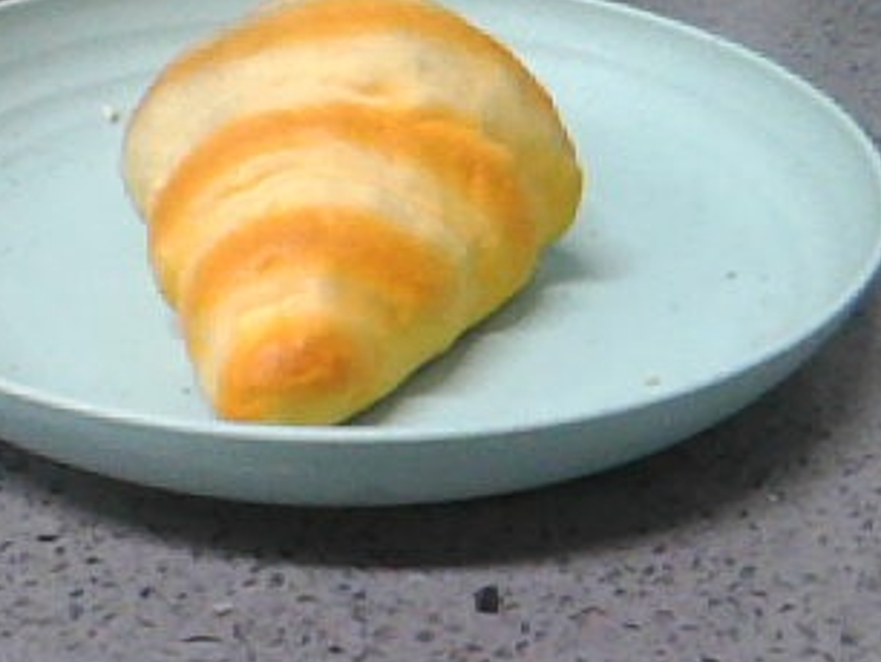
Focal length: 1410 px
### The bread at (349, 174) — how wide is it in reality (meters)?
approximately 0.075 m

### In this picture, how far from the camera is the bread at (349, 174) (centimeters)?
approximately 22.9 cm

